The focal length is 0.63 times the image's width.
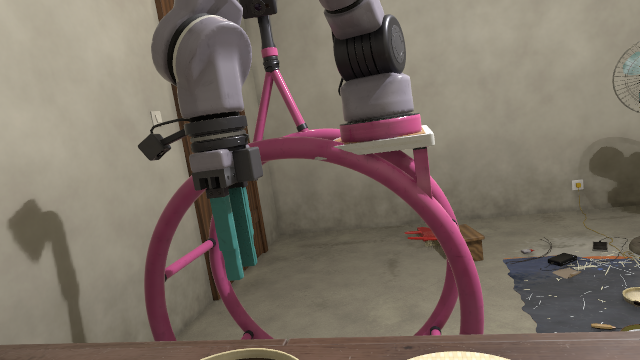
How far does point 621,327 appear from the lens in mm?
1748

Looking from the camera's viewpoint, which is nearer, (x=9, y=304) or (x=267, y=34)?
(x=267, y=34)

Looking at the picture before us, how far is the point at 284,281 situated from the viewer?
283.2cm

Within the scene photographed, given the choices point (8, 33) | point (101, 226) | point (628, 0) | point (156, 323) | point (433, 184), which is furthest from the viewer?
point (628, 0)

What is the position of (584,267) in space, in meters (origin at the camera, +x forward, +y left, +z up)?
(2.364, -1.533, -0.507)

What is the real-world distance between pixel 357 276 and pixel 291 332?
2.434 ft

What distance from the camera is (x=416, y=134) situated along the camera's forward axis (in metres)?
0.822

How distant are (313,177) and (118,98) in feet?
6.946

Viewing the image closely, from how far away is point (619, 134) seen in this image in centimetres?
327.7

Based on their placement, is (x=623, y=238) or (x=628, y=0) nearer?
(x=623, y=238)

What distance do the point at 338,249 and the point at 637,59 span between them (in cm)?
230.3

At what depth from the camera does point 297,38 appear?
369.0cm

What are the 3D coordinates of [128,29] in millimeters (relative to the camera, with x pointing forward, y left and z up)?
(2154, 1011, 795)

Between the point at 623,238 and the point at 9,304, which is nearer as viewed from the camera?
the point at 9,304

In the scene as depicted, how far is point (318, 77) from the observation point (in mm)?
3710

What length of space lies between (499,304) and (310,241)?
189.2 cm

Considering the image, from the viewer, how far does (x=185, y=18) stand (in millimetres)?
423

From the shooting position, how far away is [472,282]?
2.734 ft

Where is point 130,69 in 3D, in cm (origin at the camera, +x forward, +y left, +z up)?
(213.4, 99.1, 57.8)

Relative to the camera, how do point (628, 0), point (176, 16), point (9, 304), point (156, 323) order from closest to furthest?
point (176, 16)
point (156, 323)
point (9, 304)
point (628, 0)

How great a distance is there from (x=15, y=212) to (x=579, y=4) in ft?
12.643

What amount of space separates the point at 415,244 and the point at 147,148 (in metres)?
2.933

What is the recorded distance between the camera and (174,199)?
94.7cm
